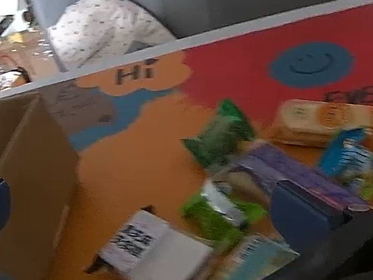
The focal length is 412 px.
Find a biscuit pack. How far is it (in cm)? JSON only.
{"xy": [323, 120], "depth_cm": 30.9}
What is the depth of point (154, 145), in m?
0.397
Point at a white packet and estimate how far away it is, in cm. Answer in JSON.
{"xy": [159, 252], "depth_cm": 26.1}
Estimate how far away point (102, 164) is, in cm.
39.8
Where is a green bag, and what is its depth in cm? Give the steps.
Location: (222, 133)
Opposite edges: (193, 158), (244, 114)
Size in the image = √((244 - 193)² + (158 - 114)²) = 67 px
Actual size ≈ 5.7 cm
Distance = focal length · actual size / size in the image = 412 · 5.7 / 67 = 35.1 cm
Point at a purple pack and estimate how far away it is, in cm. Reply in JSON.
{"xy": [285, 169], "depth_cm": 27.9}
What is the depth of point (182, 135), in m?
0.395
